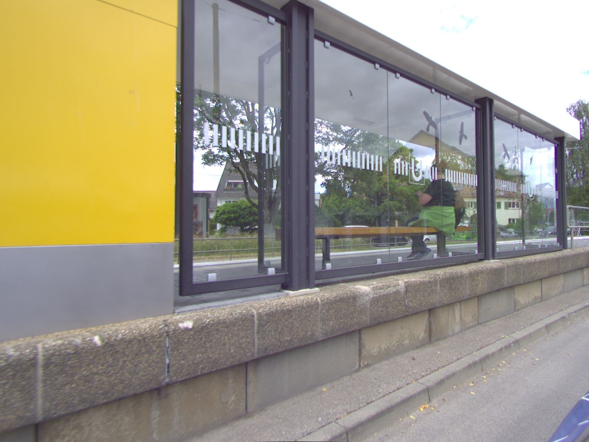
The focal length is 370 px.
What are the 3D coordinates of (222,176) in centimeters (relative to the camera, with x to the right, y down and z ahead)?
(-52, -31, 266)

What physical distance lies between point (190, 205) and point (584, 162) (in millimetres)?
48101

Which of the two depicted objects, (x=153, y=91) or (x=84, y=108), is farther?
(x=153, y=91)

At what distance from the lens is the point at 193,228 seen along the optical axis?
249cm

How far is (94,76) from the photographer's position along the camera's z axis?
2080 millimetres

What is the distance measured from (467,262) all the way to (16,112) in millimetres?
4926

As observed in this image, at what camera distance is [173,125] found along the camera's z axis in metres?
2.52

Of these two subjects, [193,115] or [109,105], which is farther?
[193,115]

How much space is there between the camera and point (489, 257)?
5239 mm

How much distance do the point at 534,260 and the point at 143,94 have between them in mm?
6057

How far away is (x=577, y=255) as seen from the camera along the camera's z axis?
7098 millimetres

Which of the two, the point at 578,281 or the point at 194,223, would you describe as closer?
the point at 194,223

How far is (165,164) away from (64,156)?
547 millimetres

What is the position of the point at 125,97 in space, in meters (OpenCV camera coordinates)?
(-1.00, -0.71, 2.17)

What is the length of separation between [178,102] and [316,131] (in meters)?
1.21

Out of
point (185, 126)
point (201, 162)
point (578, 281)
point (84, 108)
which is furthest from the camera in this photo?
point (578, 281)

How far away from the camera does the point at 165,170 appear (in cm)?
234

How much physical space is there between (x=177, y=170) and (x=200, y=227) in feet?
1.34

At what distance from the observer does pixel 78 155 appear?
79.9 inches

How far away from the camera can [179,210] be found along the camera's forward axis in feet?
7.86

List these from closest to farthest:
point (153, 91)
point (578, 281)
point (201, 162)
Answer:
point (153, 91)
point (201, 162)
point (578, 281)

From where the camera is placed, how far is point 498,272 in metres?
4.91

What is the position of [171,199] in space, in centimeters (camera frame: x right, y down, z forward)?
(-79, -13, 237)
